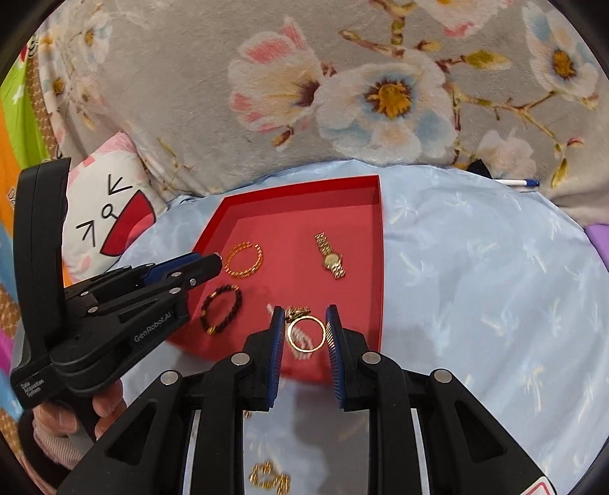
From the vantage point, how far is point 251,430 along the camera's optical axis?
173mm

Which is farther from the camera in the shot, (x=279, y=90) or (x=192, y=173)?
(x=192, y=173)

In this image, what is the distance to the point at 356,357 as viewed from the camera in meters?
0.082

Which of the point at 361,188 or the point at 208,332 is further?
the point at 361,188

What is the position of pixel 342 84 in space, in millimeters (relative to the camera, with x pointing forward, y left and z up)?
(272, -52, 247)

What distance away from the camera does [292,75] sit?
10.81 inches

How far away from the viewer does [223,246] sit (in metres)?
0.355

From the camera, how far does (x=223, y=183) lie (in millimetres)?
514

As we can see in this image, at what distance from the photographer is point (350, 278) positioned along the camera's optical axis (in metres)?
0.255

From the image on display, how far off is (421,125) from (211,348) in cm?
42.8

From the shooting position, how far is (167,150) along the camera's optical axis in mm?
453

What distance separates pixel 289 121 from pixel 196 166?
26.2cm

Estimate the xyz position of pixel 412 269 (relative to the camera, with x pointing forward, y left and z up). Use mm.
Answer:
(252, -123, -15)

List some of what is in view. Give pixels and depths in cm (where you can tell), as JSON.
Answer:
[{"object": "pen", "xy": [517, 182]}, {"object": "gold ring", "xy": [305, 333]}, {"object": "red tray", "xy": [380, 243]}, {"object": "gold watch", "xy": [330, 256], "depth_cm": 27.5}, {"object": "gold bracelet", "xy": [243, 259]}, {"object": "cartoon cushion", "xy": [110, 217], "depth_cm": 42.9}]

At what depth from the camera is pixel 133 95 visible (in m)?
0.319

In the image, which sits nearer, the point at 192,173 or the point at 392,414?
the point at 392,414

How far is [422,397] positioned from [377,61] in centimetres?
35.2

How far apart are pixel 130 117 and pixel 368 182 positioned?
56.8 centimetres
